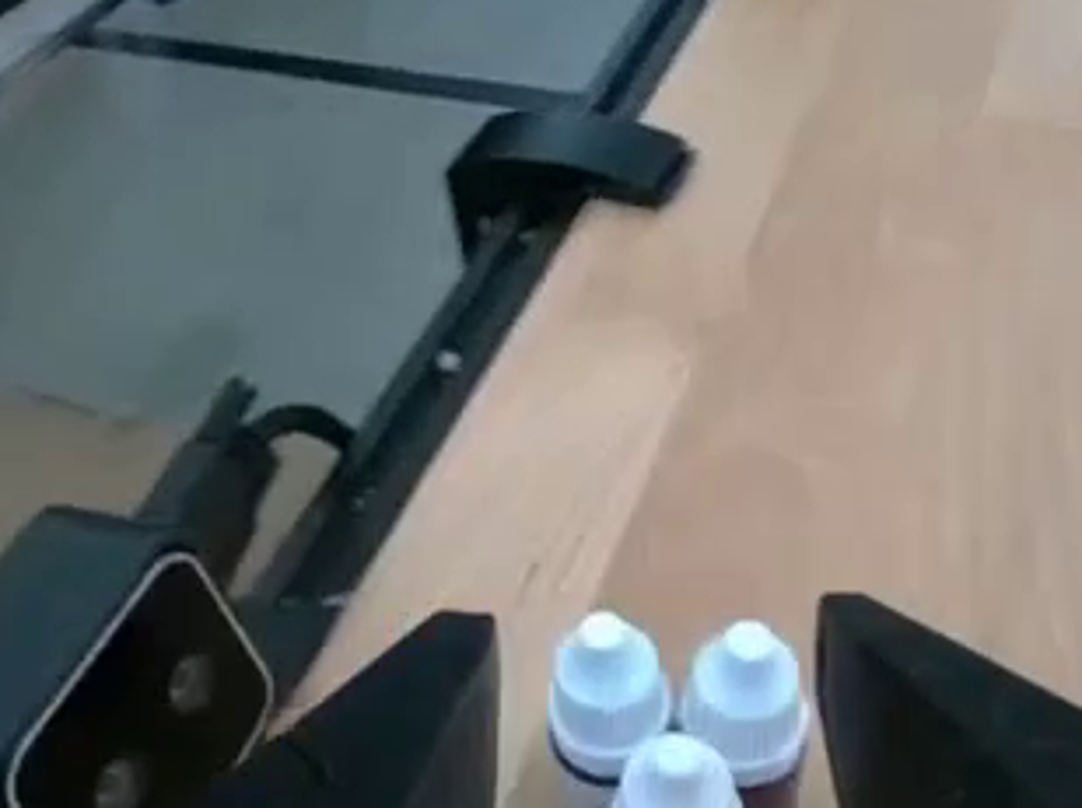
Operator: Exceeds 1.3 inches in width: the white rounded cap at (611, 694)? Return a boolean.
Robot: False
Operator: Please tell me the depth of the white rounded cap at (611, 694) as seen from the camera. Round it.
Robot: Roughly 6 inches
